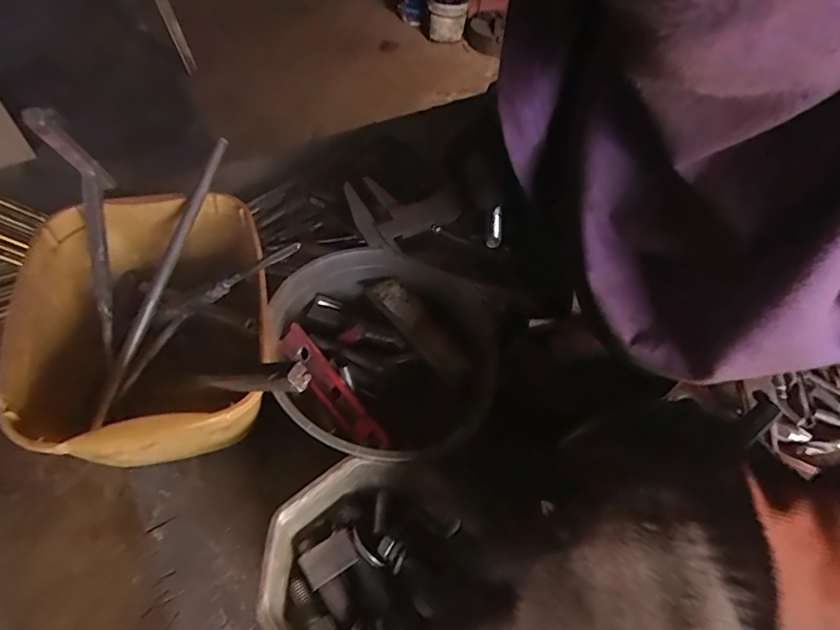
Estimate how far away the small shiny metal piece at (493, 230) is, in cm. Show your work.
Opposite edges: (499, 205), (492, 249)
Physical size ≈ 3.3 cm
Size in pixels = √((499 − 492)² + (249 − 205)²) = 45 px
Focal length ≈ 510 px
Distance from the camera = focal length × physical size / size in pixels = 510 × 3.3 / 45 = 37.4 cm
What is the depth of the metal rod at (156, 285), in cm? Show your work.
Opposite edges: (225, 139), (91, 430)
Physical size ≈ 23.4 cm
Size in pixels = √((225 − 91)² + (430 − 139)²) = 320 px
Distance from the camera = focal length × physical size / size in pixels = 510 × 23.4 / 320 = 37.3 cm
